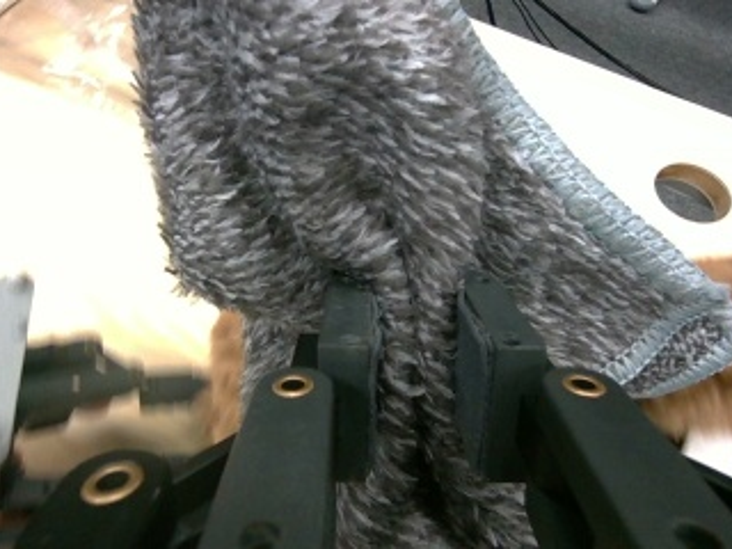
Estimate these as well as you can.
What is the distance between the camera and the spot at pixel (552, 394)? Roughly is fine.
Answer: 7 centimeters
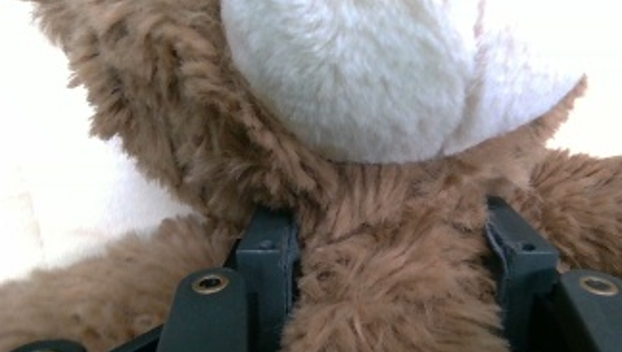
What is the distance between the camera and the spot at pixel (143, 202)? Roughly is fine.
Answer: 16 centimeters
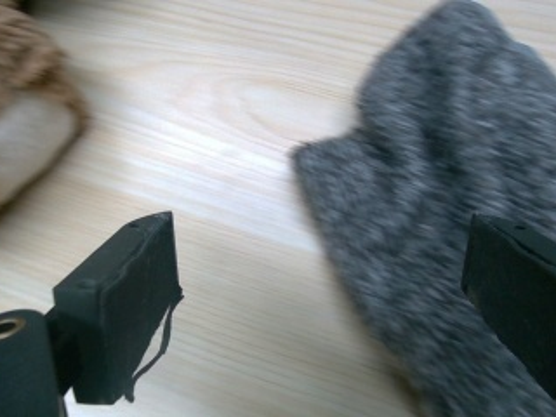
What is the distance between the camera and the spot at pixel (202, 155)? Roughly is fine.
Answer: 17 centimeters
